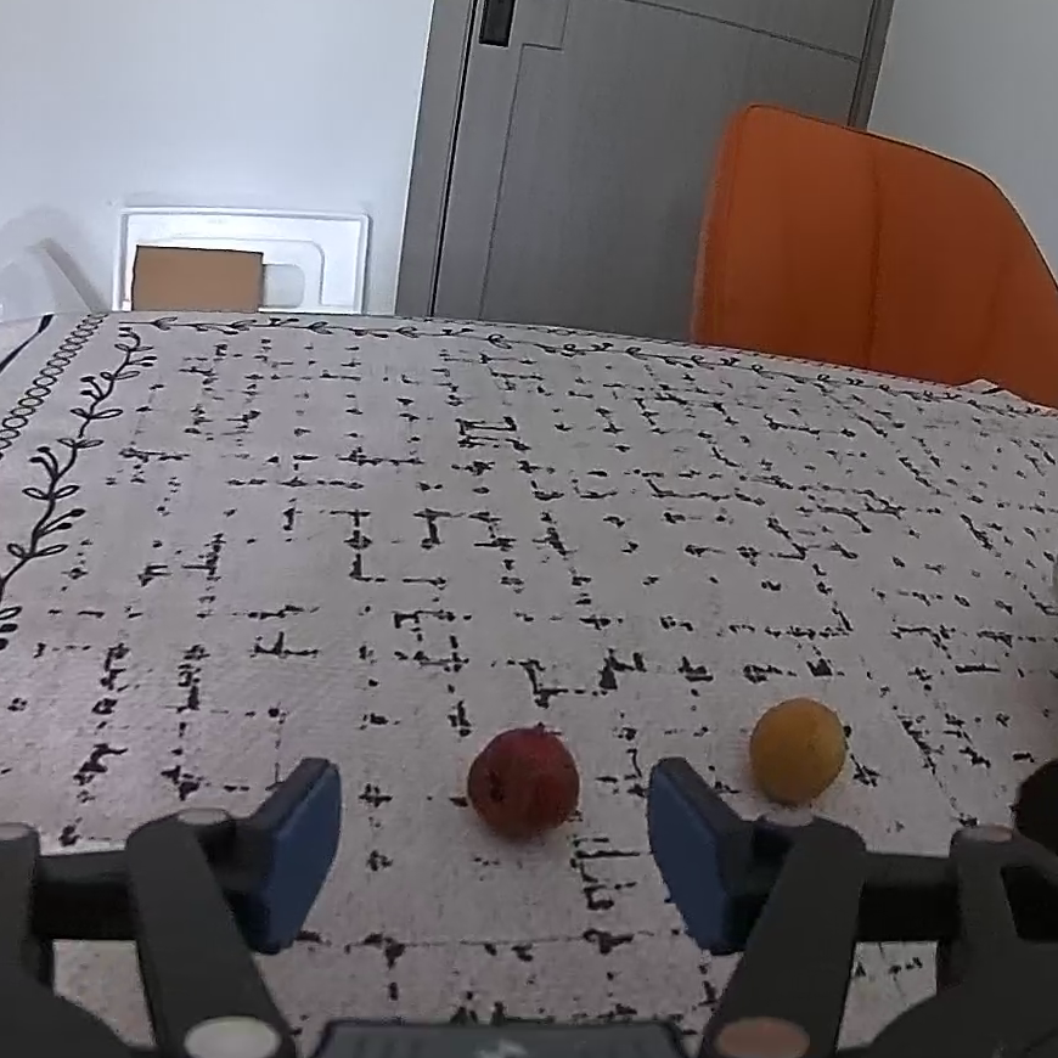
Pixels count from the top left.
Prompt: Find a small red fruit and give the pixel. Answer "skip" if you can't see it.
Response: (524, 782)

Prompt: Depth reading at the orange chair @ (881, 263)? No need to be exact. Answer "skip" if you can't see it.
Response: 80 cm

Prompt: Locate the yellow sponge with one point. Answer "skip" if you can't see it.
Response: skip

